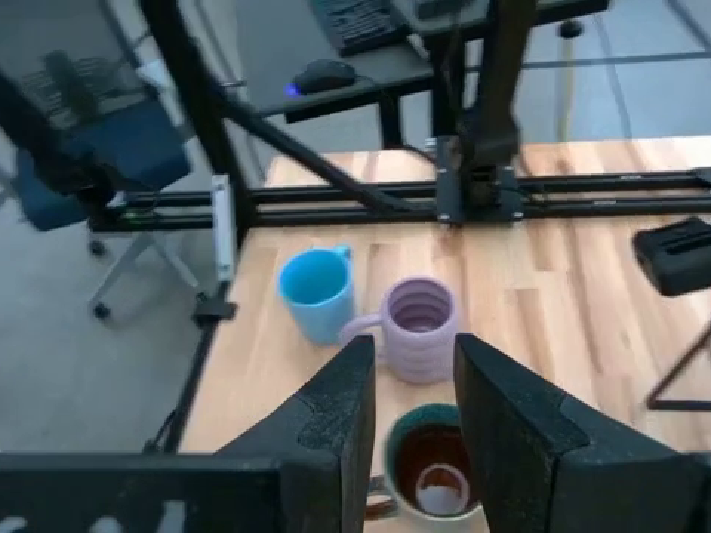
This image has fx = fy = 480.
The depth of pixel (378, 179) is 81 cm.
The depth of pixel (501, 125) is 59 cm.
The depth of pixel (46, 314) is 184 cm.
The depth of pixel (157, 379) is 159 cm.
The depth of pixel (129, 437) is 147 cm.
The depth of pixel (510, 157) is 63 cm.
